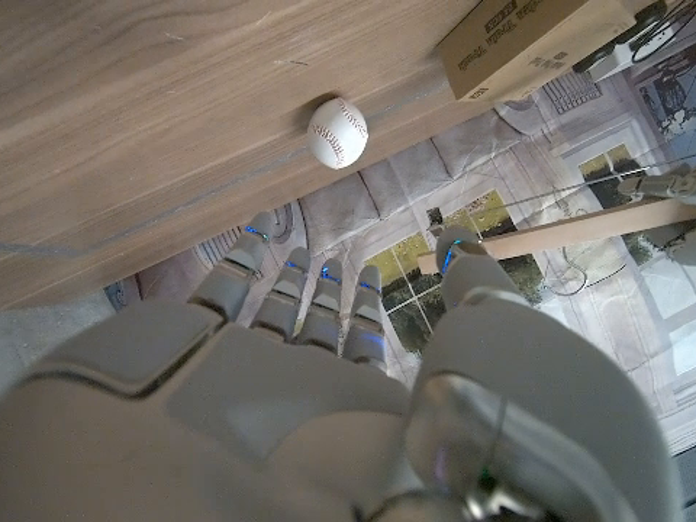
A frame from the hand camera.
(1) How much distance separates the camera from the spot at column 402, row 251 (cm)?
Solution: 76.7 cm or so.
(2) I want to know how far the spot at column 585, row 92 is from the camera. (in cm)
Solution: Estimated at 81.4 cm.
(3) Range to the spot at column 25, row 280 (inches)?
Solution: That's 18.6 in.
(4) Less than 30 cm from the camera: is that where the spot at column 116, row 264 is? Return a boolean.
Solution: False
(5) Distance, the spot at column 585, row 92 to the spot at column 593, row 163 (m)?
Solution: roughly 0.171 m
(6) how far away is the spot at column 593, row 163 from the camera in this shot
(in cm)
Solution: About 77.8 cm.
